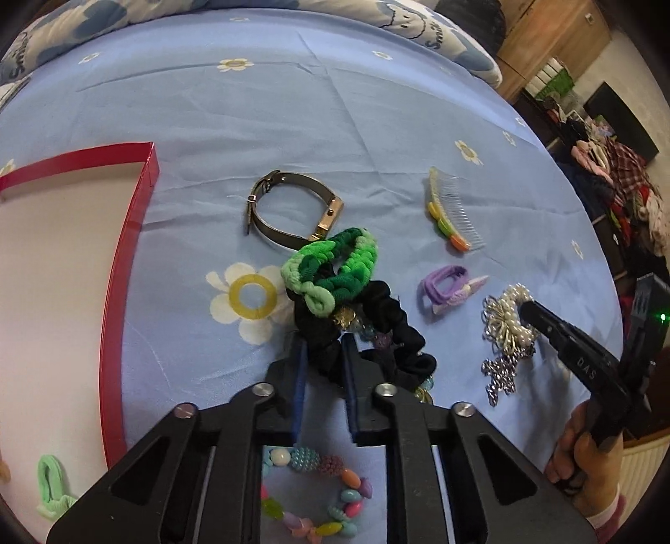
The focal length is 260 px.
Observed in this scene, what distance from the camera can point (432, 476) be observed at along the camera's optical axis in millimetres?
42

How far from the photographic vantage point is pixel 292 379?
0.282 feet

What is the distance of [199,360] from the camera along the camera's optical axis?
11.1cm

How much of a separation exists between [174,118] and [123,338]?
0.186 metres

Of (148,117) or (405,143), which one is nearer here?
(148,117)

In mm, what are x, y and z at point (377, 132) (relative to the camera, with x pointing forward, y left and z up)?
(231, -55, 145)

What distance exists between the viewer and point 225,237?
14.3 cm

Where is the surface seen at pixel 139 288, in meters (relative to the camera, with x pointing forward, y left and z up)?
(0.115, 0.100, -0.007)

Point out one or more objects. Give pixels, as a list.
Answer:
- wooden wardrobe (552,38)

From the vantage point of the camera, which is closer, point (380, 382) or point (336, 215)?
point (380, 382)

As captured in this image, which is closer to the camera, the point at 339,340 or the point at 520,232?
the point at 339,340

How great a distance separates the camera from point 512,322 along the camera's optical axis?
16.9cm

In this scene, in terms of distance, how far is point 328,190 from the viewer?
169 millimetres

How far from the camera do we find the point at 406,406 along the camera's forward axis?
2.70 inches

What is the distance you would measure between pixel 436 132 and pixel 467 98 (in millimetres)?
344

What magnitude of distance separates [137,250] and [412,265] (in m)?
0.178

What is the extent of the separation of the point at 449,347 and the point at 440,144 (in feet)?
0.803

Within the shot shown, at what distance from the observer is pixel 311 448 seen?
4.21 inches
